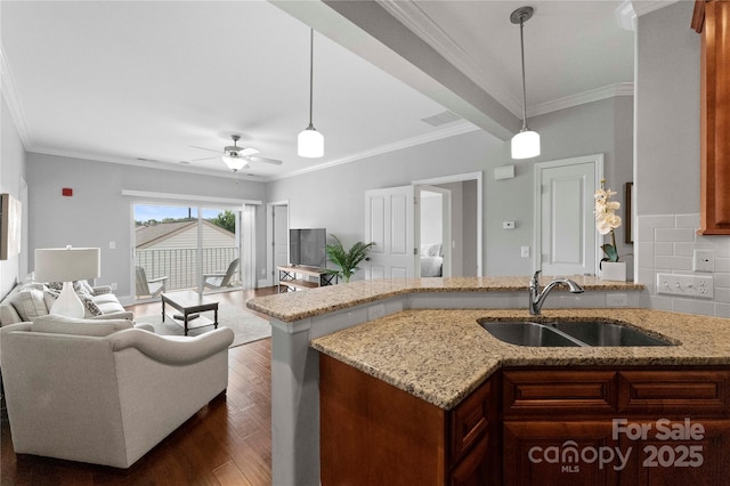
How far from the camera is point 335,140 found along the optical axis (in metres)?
4.77

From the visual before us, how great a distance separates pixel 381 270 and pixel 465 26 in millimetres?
3582

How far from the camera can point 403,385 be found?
3.13 ft

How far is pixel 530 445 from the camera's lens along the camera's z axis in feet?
3.78

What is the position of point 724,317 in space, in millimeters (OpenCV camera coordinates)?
(1812, 376, 1579)

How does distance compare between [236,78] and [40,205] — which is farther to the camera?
[40,205]

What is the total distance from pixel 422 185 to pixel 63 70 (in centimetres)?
403

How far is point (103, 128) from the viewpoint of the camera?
4.19 m

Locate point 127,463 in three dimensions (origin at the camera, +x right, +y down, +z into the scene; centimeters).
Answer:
(-132, 123, 174)

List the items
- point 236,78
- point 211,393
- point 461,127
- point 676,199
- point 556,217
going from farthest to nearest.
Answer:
point 461,127
point 556,217
point 236,78
point 211,393
point 676,199

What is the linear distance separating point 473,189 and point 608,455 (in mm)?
5379

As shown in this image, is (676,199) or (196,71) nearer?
(676,199)

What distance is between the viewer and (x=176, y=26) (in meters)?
2.17

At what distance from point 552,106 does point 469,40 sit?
162 centimetres

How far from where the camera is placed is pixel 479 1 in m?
1.94

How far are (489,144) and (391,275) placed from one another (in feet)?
7.69

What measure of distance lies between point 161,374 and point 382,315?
145cm

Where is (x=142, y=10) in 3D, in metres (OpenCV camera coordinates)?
(-1.43, -1.49, 2.01)

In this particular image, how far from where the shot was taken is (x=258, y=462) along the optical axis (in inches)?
73.4

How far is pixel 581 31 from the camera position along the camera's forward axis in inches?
87.5

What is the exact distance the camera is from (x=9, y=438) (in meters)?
2.05

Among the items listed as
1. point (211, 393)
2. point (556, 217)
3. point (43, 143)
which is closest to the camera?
point (211, 393)

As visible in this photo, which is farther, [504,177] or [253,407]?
[504,177]
